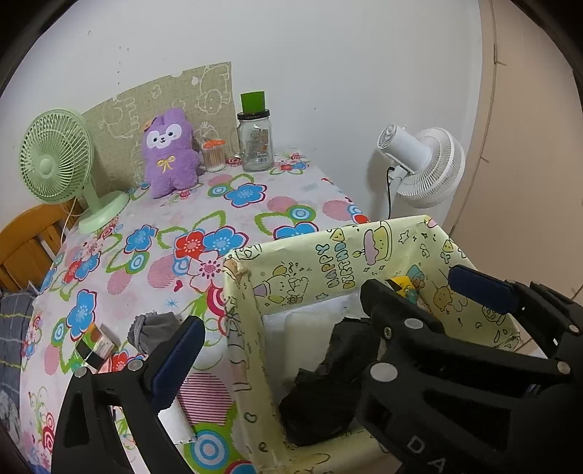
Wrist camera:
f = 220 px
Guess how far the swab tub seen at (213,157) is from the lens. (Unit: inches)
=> 19.0 inches
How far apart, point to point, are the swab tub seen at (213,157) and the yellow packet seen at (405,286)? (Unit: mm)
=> 492 millimeters
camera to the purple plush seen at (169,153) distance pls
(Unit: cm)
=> 40.1 centimeters
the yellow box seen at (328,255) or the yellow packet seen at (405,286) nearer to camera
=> the yellow box
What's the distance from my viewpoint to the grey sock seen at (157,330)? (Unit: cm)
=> 18.0 centimeters
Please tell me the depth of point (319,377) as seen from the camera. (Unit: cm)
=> 12.8 centimeters
